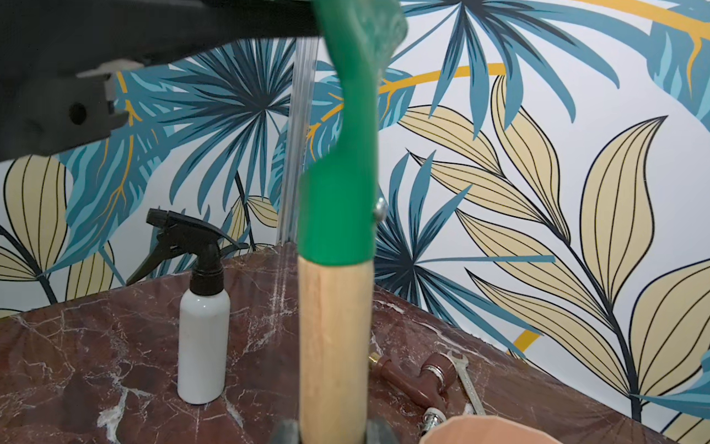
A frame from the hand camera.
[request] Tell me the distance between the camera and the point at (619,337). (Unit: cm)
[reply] I'd estimate 51.7 cm.
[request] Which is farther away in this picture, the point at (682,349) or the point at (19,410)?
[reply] It would be the point at (682,349).
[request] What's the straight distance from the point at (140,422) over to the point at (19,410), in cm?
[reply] I get 11.0 cm.
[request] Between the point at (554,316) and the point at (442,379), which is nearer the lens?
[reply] That's the point at (442,379).
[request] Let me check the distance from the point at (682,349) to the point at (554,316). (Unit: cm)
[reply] I get 13.7 cm.
